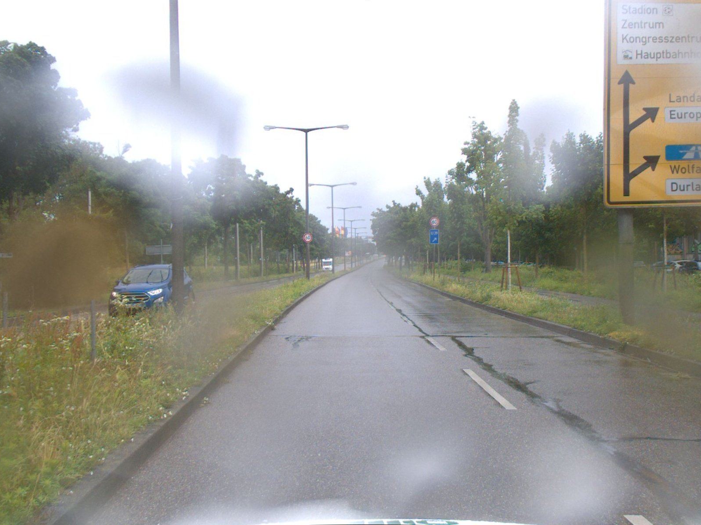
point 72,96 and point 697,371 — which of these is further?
point 72,96

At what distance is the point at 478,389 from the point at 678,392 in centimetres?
244

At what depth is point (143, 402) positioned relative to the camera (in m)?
6.68

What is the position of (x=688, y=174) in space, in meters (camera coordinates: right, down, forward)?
(6.90, -1.71, 14.27)

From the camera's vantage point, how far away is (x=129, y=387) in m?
7.31

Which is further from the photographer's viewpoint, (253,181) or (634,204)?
(253,181)

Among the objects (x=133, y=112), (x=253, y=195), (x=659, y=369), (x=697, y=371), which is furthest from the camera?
(x=253, y=195)

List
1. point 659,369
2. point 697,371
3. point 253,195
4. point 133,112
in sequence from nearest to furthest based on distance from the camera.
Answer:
point 133,112 < point 697,371 < point 659,369 < point 253,195

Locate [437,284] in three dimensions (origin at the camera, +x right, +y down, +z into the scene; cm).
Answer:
(535, 129, 4321)

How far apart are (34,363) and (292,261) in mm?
41205

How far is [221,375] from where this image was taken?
906cm

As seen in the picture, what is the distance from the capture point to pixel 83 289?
806 cm

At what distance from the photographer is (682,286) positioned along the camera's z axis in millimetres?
9903

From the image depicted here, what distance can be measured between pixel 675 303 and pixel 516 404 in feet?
11.8

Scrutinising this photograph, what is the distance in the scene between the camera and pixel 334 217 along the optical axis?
154ft

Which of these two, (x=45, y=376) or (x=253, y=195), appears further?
(x=253, y=195)

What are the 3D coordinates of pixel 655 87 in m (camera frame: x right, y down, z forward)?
(6.31, -3.45, 14.47)

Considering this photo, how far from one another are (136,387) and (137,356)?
981 millimetres

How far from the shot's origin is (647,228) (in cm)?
1007

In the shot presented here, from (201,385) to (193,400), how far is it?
31.5 inches

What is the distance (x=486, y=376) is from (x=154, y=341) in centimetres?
446

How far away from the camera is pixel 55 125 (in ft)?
82.5

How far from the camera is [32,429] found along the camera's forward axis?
5160 mm
